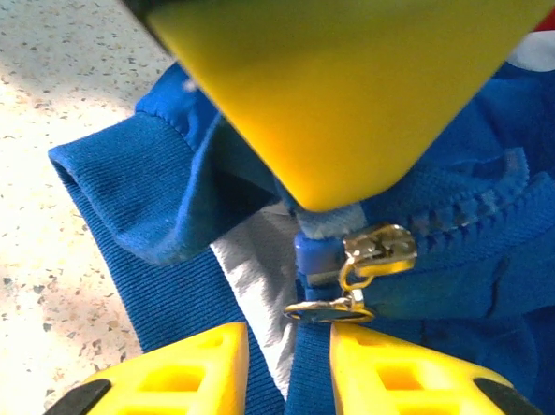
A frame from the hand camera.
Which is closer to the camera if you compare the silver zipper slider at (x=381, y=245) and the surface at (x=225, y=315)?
the silver zipper slider at (x=381, y=245)
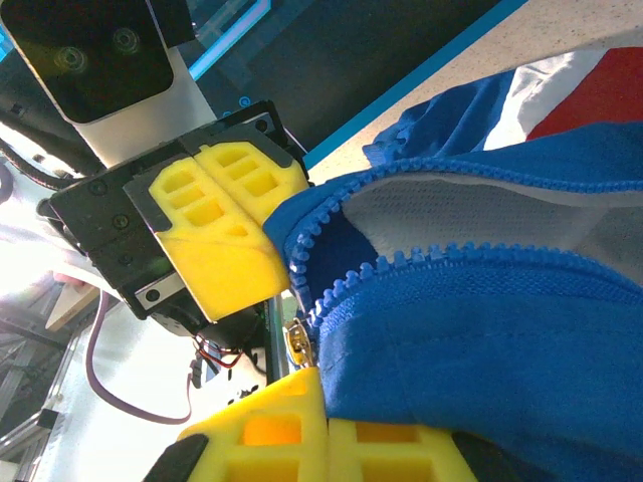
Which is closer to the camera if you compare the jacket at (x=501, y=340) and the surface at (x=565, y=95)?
the jacket at (x=501, y=340)
